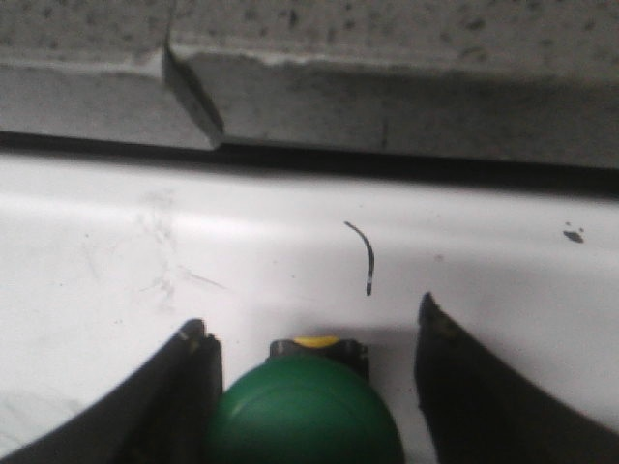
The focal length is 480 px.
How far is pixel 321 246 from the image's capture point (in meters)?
0.176

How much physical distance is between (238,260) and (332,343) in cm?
6.3

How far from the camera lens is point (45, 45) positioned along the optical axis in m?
0.094

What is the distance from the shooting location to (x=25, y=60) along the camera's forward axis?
0.307ft

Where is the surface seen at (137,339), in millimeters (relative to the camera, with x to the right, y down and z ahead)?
(-61, 43, 173)

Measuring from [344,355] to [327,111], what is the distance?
0.201ft

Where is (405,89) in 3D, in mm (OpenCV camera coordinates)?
(20, -27, 97)

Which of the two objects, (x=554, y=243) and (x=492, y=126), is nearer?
(x=492, y=126)

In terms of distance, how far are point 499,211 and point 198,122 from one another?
0.374 feet

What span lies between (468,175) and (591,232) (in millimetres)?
46

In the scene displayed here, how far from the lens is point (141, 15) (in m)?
0.093

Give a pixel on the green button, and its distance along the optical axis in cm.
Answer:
[302,411], 9.0 cm

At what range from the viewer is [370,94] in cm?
10.0

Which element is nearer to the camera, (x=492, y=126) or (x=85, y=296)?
(x=492, y=126)

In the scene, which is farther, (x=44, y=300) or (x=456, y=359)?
(x=44, y=300)

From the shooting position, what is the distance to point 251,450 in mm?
88

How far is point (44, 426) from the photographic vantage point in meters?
0.168

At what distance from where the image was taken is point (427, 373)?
0.104 m
